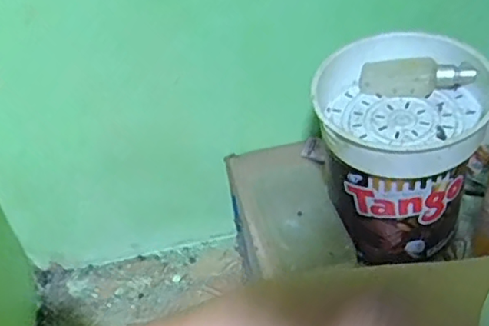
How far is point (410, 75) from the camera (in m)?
0.595
